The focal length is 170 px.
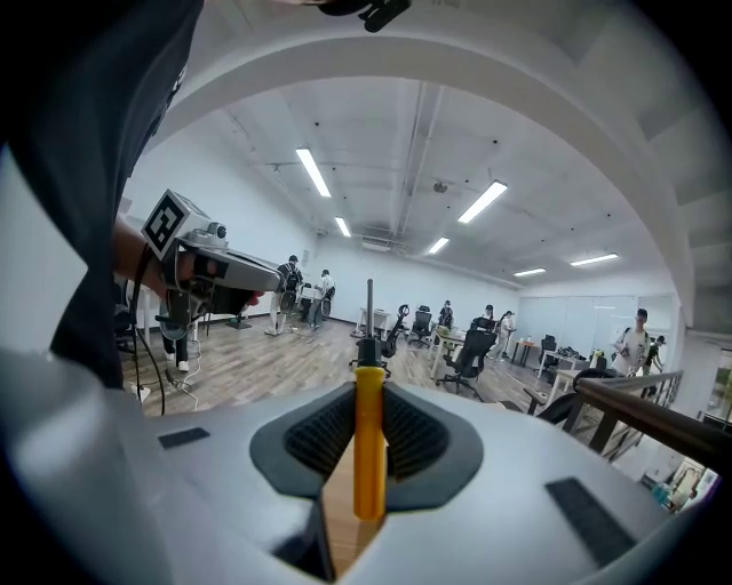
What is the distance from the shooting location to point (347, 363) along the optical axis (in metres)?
2.668

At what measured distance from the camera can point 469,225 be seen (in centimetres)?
408.2

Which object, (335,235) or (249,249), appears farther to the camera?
(335,235)

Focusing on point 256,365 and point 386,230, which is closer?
point 256,365

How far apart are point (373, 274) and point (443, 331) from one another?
3.104 metres

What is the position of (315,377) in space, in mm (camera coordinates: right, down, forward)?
(-697, 1047, 2012)

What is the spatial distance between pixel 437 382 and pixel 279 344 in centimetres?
272.0

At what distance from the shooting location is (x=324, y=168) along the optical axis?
2.884 m

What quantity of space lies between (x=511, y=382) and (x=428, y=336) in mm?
2612

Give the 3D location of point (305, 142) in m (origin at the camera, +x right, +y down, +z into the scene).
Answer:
(-1.045, -2.500, 2.168)

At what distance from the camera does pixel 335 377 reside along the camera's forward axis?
2.148m

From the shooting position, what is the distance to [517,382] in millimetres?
2915

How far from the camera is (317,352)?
2839mm

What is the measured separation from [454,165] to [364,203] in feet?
7.629

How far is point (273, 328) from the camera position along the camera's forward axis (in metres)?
3.072

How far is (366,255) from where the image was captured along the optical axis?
18.379 ft

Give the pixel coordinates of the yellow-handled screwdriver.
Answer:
[368, 445]
